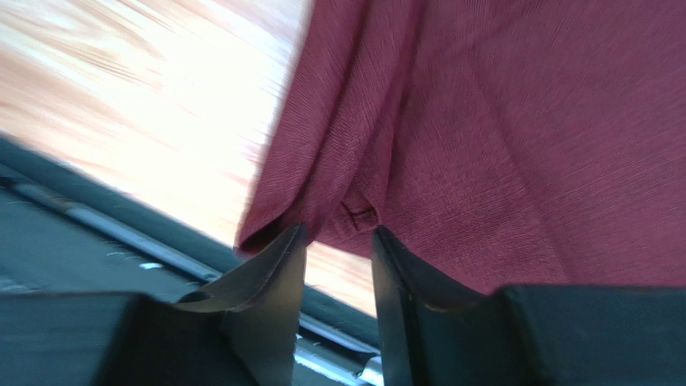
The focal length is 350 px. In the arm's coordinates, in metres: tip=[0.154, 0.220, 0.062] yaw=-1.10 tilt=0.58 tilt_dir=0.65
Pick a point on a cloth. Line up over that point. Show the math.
Cloth: at (482, 127)
Spot straight below the gripper: (346, 201)
Error right in the picture: about 0.067 m
Error up in the picture: about 0.039 m
Picture right, in the arm's axes = (cos(yaw), sin(yaw)) = (cos(-1.10), sin(-1.10)) = (0.454, -0.891)
Picture up, in the arm's axes = (-sin(yaw), cos(yaw)) = (0.891, 0.454)
Move = error right * picture right + error up * picture up = 0.067 * (0.454, -0.891) + 0.039 * (0.891, 0.454) = (0.065, -0.042) m
Target = tip + move = (0.154, 0.220) + (0.065, -0.042) = (0.219, 0.178) m
Length of the move = sqrt(0.065^2 + (-0.042)^2) = 0.077 m
Lined up to begin with (within 0.02 m)? 0.077 >= 0.02, so no
